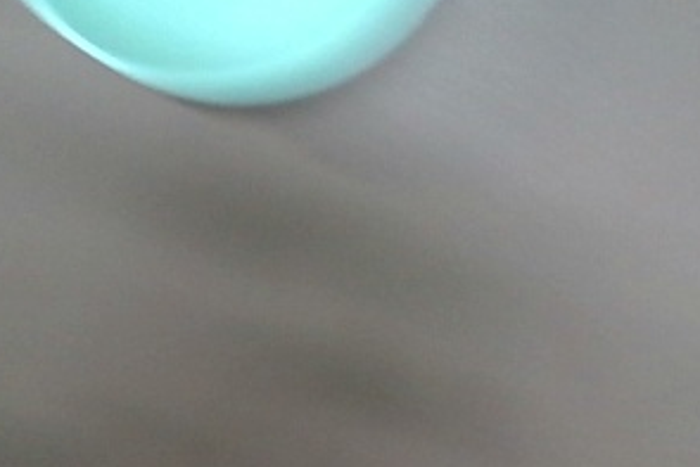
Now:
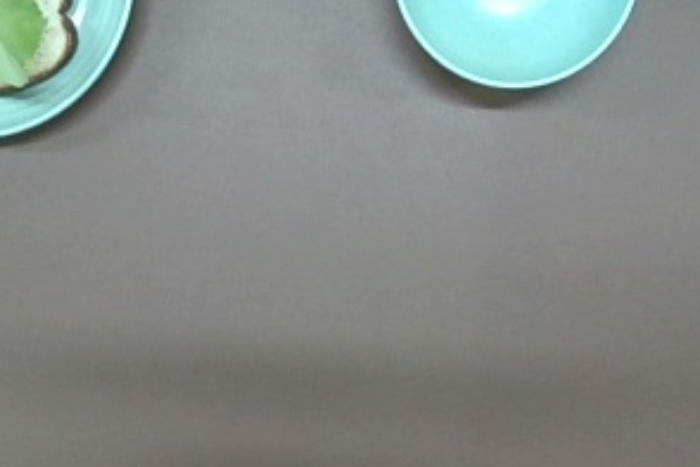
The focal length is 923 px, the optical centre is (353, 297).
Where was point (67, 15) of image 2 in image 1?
out of view
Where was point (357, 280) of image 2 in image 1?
out of view
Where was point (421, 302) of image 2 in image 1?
out of view
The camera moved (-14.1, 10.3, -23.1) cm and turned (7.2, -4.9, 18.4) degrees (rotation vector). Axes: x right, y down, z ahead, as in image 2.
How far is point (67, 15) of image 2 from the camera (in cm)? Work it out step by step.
Same point in image 1: out of view, so can't triangulate
Depth by eye ≈ 53.8 cm
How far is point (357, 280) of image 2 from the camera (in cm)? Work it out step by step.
Same point in image 1: out of view, so can't triangulate
Depth by eye ≈ 57.0 cm
